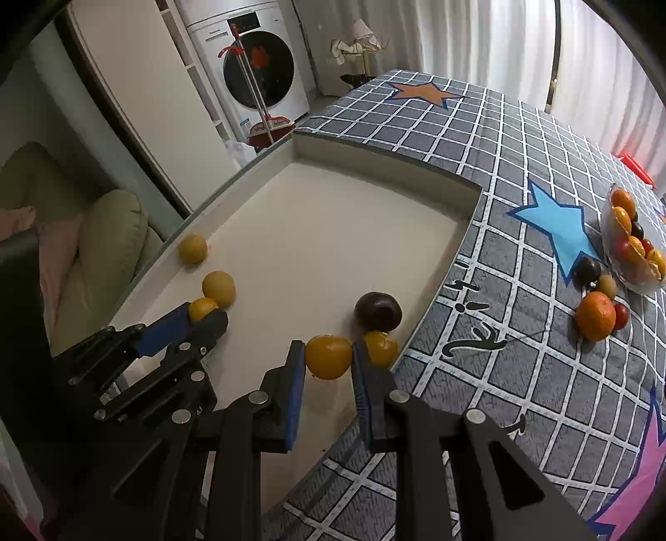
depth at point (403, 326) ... 0.161 meters
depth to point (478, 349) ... 0.143 meters
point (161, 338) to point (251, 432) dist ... 0.117 meters
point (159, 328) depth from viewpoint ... 0.137 meters
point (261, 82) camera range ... 1.026 meters
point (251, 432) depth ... 0.061 meters
